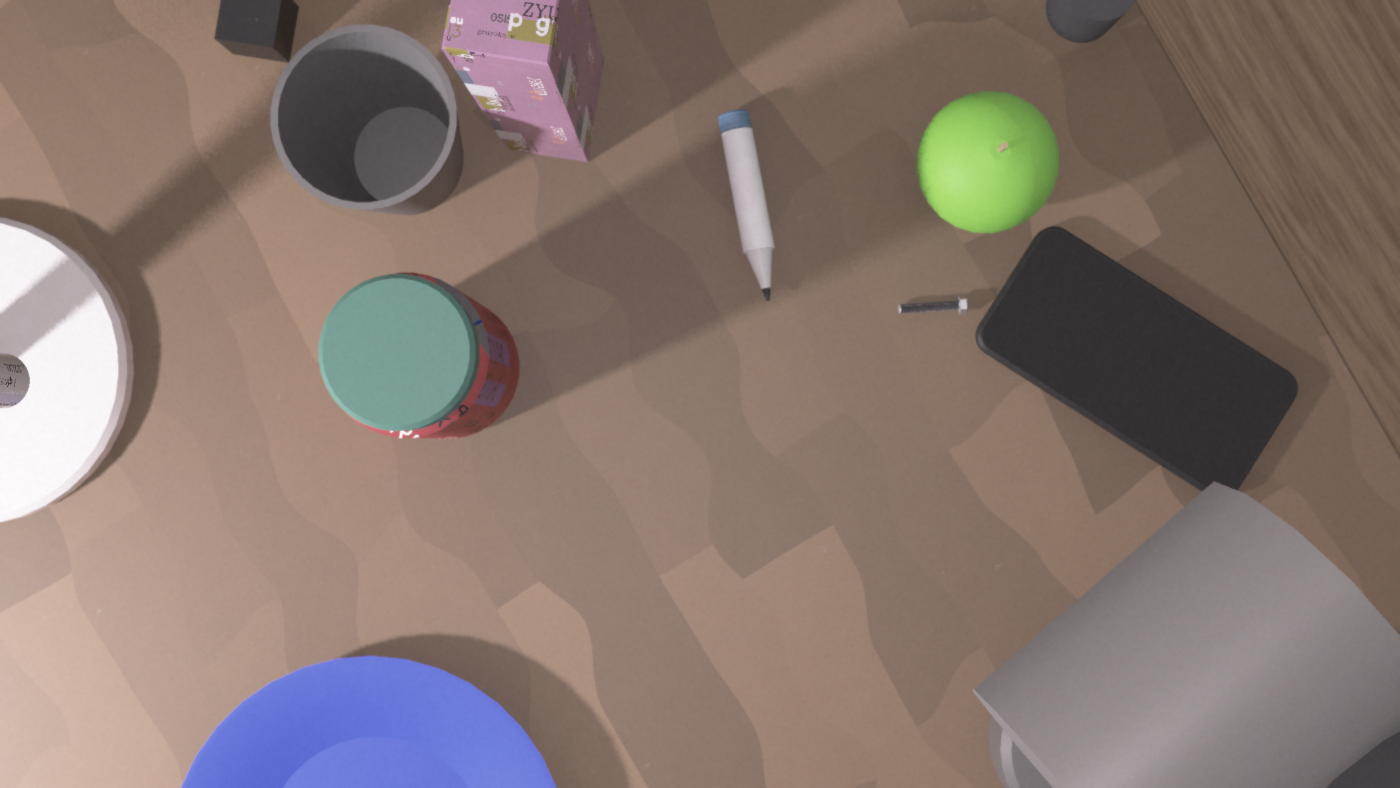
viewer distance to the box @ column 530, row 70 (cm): 53.8
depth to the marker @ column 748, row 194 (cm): 69.2
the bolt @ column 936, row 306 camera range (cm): 69.8
